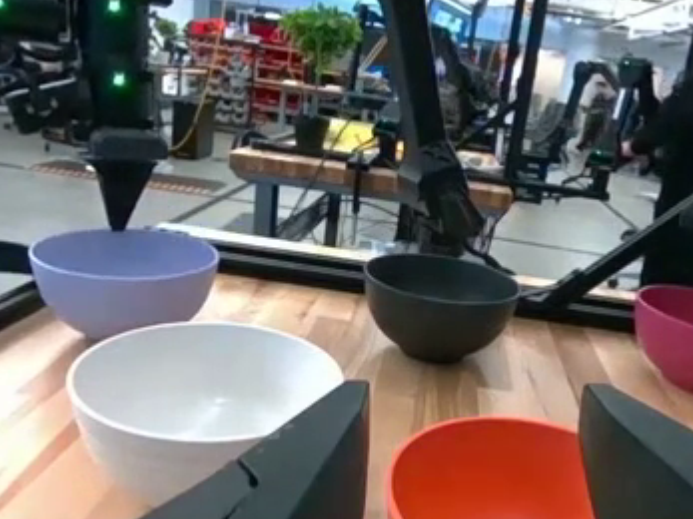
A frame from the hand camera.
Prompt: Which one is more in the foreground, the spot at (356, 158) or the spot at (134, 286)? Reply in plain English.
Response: It's the spot at (134, 286).

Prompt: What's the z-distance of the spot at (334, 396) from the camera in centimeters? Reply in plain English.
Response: Close to 9.9 cm.

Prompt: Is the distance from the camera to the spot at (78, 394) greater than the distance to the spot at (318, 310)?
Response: No

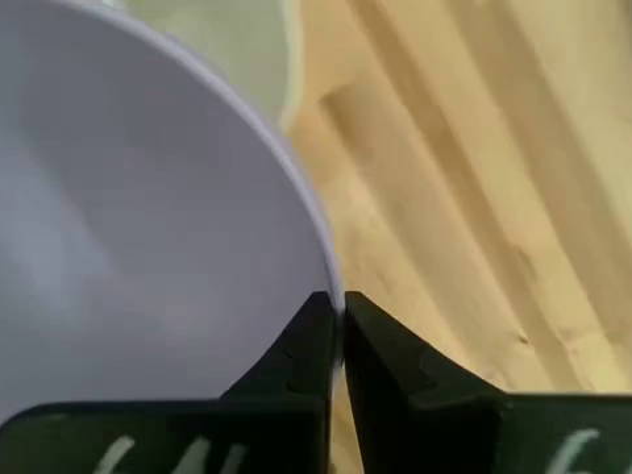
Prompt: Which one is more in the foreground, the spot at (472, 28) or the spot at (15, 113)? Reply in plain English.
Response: It's the spot at (15, 113).

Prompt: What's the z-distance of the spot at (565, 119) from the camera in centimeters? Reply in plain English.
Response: Close to 25.1 cm.

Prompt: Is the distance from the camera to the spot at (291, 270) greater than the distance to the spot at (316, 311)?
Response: Yes

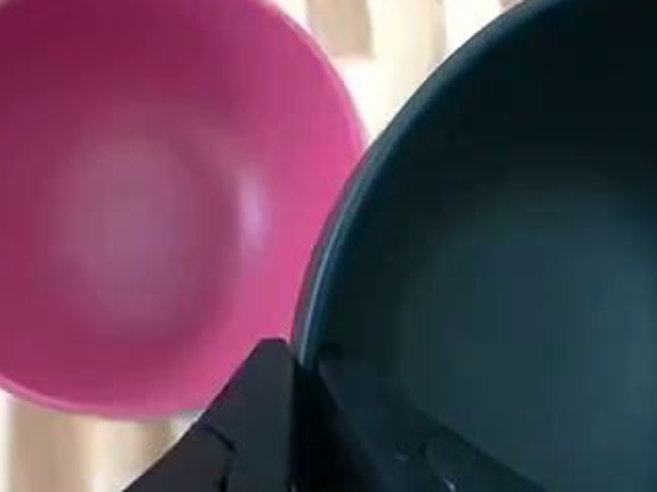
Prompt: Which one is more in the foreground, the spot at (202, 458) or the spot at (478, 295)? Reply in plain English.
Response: It's the spot at (202, 458).

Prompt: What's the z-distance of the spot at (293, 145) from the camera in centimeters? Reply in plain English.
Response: Close to 25.6 cm.

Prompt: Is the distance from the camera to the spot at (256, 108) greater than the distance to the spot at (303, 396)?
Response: Yes

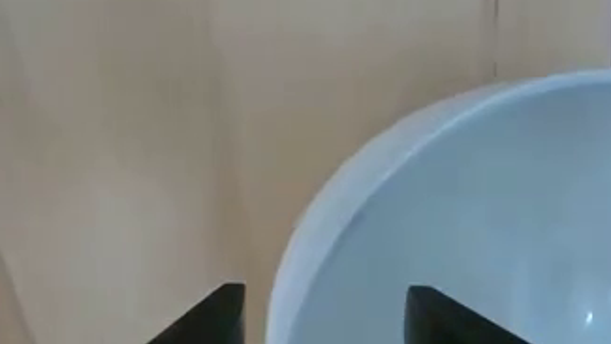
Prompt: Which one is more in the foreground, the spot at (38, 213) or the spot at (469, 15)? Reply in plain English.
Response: It's the spot at (38, 213).

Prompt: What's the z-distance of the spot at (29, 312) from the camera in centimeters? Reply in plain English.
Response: Close to 18.6 cm.

